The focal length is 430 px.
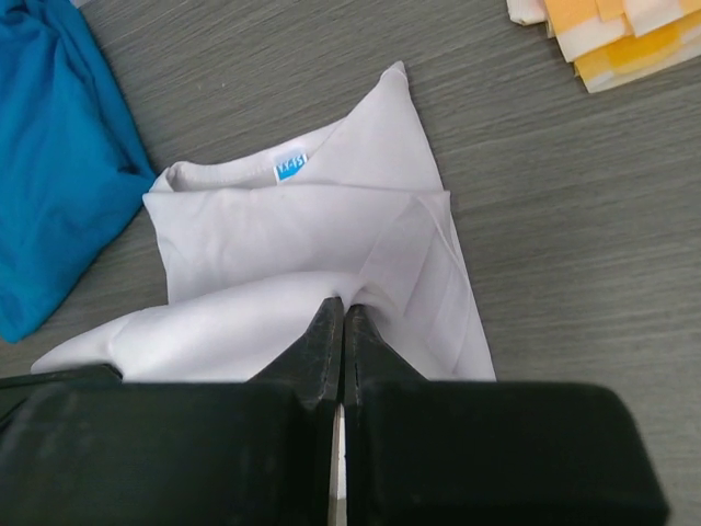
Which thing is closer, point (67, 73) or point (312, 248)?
point (312, 248)

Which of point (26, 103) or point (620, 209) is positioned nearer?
point (620, 209)

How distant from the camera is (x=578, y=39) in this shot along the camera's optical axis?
19.6 cm

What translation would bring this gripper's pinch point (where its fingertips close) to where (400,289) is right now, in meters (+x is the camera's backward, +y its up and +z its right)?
(-0.076, 0.004, 0.028)

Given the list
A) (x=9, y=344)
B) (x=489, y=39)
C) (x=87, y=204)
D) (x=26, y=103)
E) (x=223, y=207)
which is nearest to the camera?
(x=489, y=39)

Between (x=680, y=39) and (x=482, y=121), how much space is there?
0.09 metres

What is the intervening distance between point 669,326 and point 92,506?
0.23 m

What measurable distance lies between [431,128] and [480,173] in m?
0.04

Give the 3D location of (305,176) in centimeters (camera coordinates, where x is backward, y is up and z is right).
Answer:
(-25.5, 5.1, -2.8)

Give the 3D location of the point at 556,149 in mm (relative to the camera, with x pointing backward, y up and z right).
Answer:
(-212, 56, 102)

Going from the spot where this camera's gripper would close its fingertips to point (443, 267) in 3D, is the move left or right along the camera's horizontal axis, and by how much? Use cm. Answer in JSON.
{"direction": "right", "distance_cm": 5.1}

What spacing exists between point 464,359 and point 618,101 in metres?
0.15

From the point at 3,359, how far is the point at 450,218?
409 mm

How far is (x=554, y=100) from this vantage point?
8.38 inches

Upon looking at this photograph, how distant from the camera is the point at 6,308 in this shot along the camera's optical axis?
1.157 feet

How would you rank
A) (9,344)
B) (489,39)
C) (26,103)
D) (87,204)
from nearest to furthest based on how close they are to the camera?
(489,39) < (87,204) < (26,103) < (9,344)

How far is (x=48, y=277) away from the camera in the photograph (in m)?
0.32

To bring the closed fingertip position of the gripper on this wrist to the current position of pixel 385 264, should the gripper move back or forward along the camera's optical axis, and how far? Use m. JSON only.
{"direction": "forward", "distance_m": 0.079}

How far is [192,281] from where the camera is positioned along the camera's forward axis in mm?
279

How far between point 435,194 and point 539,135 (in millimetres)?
59

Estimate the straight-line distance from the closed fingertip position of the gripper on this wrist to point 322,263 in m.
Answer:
0.10

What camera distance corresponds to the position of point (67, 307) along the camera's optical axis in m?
0.35

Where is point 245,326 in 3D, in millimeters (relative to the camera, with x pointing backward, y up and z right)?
(-182, -27, -45)

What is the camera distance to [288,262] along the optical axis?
0.25 metres

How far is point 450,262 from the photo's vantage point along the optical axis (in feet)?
0.74

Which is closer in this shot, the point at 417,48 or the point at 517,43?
the point at 517,43

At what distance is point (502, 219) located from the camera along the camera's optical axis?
0.728 ft
